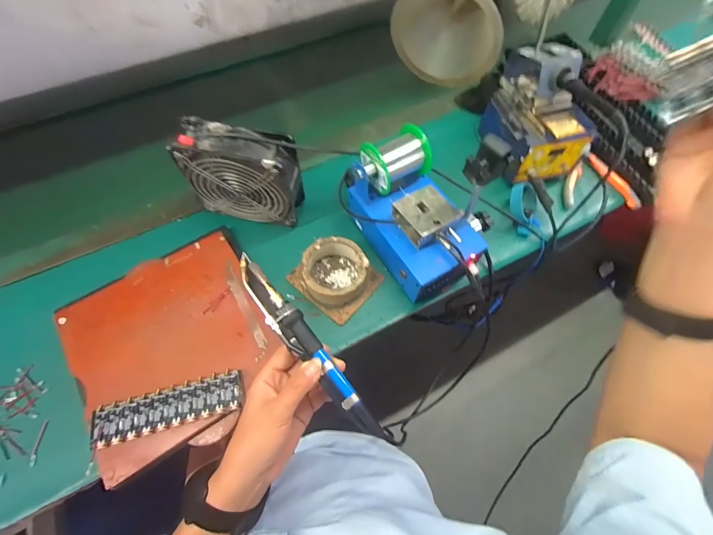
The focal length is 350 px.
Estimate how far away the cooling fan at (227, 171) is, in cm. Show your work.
Opposite edges: (168, 153), (302, 180)
Actual span ≈ 19.2 cm
Apparent span = sqrt((302 - 168)^2 + (180 - 153)^2) = 137 px
Distance = focal length * actual span / apparent span = 350 * 19.2 / 137 = 49.1 cm
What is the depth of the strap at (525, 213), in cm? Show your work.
Opposite edges: (520, 182), (527, 236)
Actual span ≈ 8.6 cm
Apparent span = sqrt((527 - 520)^2 + (236 - 182)^2) = 54 px
Distance = focal length * actual span / apparent span = 350 * 8.6 / 54 = 55.7 cm
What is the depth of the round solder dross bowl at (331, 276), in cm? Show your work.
Opposite edges: (335, 236), (335, 307)
Actual span ≈ 10.1 cm
Apparent span = 307 - 236 = 71 px
Distance = focal length * actual span / apparent span = 350 * 10.1 / 71 = 49.8 cm
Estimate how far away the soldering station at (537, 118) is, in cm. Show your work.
Opposite edges: (544, 43), (544, 180)
Actual span ≈ 22.0 cm
Apparent span = 180 - 43 = 137 px
Distance = focal length * actual span / apparent span = 350 * 22.0 / 137 = 56.2 cm
